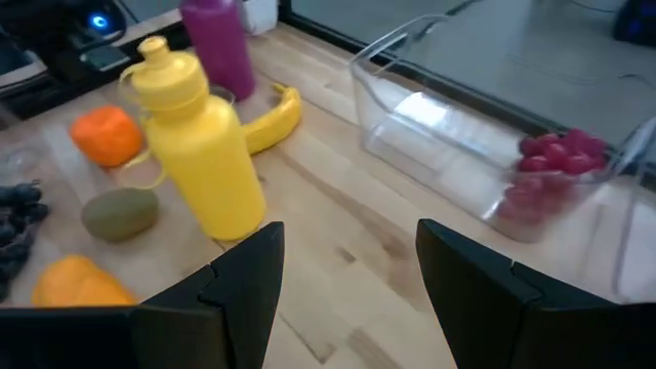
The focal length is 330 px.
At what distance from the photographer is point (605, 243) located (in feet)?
1.017

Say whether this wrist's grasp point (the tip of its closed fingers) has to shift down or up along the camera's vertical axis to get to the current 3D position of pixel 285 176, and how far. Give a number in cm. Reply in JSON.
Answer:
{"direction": "up", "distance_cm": 2.4}

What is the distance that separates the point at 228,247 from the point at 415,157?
0.237 meters

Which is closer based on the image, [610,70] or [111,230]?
[111,230]

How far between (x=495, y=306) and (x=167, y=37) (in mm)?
712

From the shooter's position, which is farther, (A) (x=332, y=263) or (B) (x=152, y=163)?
(B) (x=152, y=163)

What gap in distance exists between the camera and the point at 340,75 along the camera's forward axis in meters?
0.527

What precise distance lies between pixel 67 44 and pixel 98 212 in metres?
0.343

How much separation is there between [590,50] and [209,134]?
2563 millimetres

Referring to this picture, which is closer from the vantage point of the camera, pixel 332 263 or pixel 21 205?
pixel 332 263

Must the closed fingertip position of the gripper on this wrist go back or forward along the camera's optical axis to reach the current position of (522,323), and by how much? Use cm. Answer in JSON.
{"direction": "back", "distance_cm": 5.0}

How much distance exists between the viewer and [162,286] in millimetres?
316

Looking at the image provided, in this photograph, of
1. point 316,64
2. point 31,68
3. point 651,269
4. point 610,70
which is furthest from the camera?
point 610,70

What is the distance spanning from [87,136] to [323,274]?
0.321 metres

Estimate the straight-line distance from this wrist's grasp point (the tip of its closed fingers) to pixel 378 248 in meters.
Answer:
0.226

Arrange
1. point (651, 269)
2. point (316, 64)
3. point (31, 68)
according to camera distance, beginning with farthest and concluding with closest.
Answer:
point (31, 68) > point (316, 64) > point (651, 269)

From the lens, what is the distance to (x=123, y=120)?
0.412 meters

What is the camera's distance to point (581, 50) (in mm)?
2019

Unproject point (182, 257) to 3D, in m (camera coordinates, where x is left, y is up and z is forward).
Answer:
(0.145, -0.077, 0.335)

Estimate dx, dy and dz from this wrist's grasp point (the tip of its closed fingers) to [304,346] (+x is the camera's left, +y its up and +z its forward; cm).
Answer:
(2.8, -11.8, 16.4)

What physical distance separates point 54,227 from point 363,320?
354mm

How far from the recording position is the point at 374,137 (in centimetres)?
42.7

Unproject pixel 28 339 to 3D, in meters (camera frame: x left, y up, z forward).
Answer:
(0.031, -0.016, 0.034)

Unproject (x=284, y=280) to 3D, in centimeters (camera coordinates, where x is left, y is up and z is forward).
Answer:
(3.9, -9.3, 31.2)

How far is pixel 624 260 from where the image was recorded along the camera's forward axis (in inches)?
11.71

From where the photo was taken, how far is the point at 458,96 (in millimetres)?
459

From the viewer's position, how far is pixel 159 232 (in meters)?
0.357
